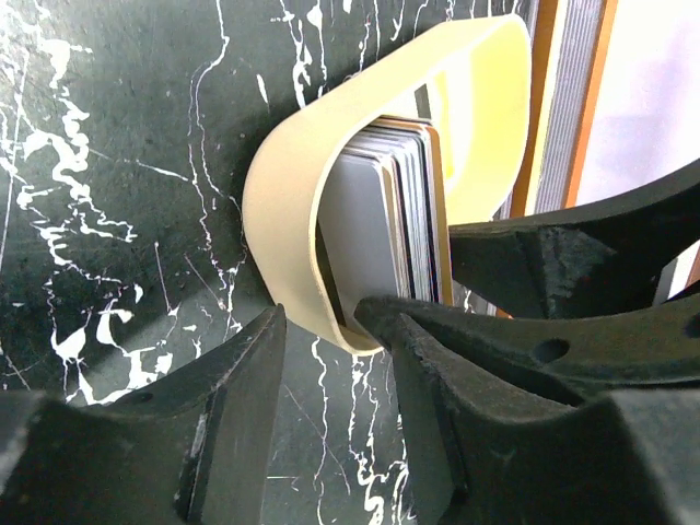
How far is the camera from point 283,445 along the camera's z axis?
0.226m

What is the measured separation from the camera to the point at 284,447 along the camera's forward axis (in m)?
0.227

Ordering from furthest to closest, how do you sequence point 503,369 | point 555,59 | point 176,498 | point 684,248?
1. point 555,59
2. point 684,248
3. point 503,369
4. point 176,498

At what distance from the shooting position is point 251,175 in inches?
6.01

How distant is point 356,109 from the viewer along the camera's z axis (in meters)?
0.148

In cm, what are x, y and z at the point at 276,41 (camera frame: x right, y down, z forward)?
(-2.4, -8.3, 15.8)

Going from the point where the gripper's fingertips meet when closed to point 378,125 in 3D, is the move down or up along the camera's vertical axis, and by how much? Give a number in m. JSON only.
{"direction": "up", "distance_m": 0.067}

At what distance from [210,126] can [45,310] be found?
3.01 inches

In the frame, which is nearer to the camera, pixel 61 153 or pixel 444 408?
pixel 444 408

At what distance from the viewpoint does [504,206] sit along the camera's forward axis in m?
0.378

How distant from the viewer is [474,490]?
2.40 inches

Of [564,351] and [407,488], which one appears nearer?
[564,351]

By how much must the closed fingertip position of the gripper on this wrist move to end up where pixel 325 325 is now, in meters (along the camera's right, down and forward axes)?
(-0.004, 0.003, 0.007)

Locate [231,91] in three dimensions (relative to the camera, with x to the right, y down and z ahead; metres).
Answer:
(-0.039, -0.061, 0.149)

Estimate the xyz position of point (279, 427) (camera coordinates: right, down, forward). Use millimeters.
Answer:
(-32, 83, 219)

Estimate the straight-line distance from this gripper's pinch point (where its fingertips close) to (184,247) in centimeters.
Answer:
5.9

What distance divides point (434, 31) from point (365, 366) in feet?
0.632

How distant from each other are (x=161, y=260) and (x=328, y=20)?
11.7 centimetres

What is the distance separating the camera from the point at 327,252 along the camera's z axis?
0.160 m

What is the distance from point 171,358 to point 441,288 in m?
0.108

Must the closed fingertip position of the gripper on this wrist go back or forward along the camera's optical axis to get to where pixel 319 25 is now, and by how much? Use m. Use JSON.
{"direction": "forward", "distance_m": 0.022}

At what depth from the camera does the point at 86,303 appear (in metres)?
0.130

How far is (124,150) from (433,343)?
0.345 feet

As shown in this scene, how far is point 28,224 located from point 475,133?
24.6 centimetres

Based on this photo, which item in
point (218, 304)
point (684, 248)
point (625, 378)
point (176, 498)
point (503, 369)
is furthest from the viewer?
point (218, 304)

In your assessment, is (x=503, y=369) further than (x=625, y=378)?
Yes

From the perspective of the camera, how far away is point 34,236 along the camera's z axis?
0.114 m
